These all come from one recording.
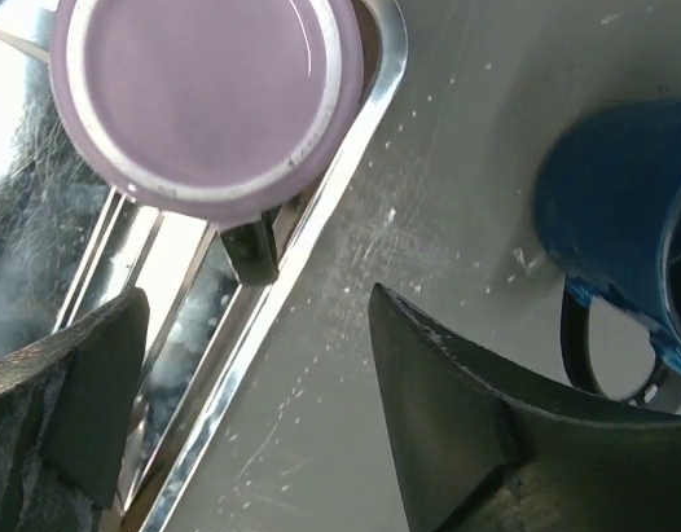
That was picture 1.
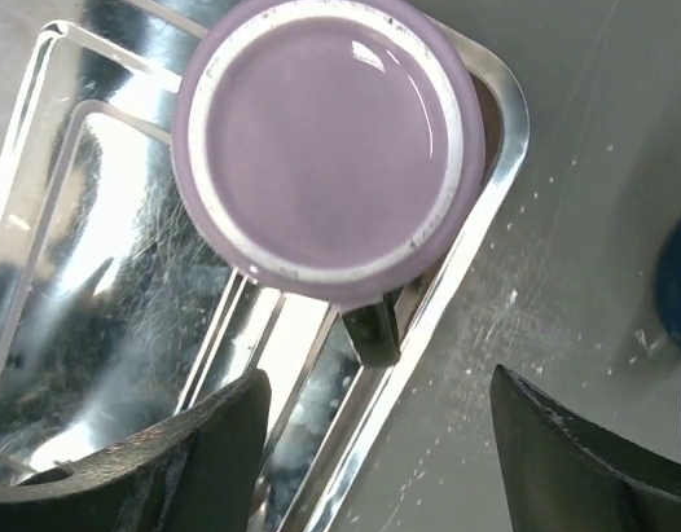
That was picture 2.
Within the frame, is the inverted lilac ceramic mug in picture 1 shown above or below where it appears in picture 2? above
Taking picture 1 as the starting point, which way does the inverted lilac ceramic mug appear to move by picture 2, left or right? right
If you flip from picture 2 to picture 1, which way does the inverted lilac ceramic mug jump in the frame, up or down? up
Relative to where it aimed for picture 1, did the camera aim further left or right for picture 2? left
